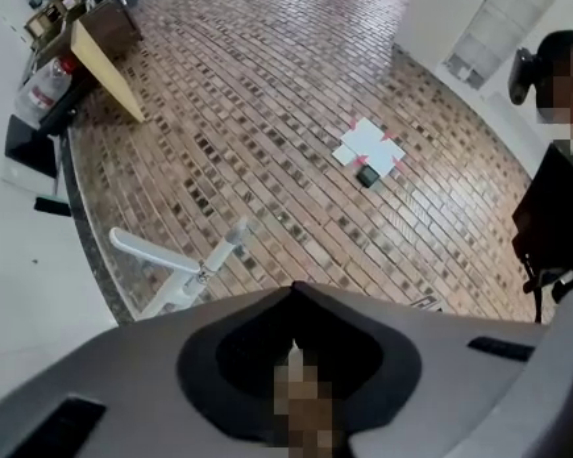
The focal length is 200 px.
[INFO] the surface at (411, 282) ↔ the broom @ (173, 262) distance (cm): 94.7
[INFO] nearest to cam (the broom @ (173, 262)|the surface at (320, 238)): broom @ (173, 262)
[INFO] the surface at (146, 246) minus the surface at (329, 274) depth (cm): -64.3
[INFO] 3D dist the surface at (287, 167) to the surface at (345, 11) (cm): 165.0
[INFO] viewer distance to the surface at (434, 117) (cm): 90.5
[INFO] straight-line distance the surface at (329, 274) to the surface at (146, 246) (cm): 74.8
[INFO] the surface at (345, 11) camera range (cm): 103.3
